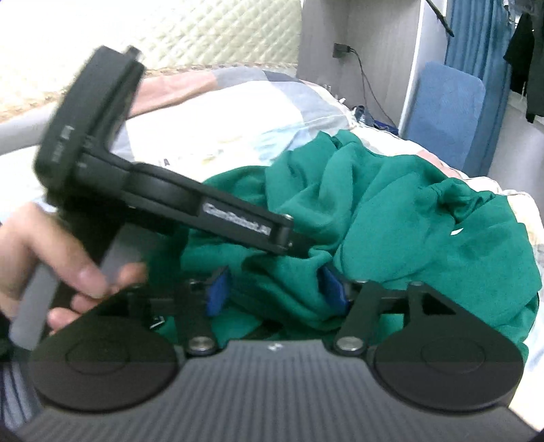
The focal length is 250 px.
I need to know: is pixel (131, 370) over 80 mm from the camera? (Y/N)
=> N
Pixel (369, 397): less than 90 mm from camera? (Y/N)
=> Y
Calculate the distance from pixel (271, 133) to pixel (131, 370).
=> Straight line: 574 mm.
Give me the depth of pixel (340, 417).
=> That's 35 mm.
How far does the camera sit from pixel (435, 171)?
=> Pixel (435, 171) sits about 309 mm away.
Range to pixel (271, 133)?
=> Estimated at 565 mm.
how far is pixel (369, 397) from pixel (146, 50) in real life
=> Straight line: 895 mm.
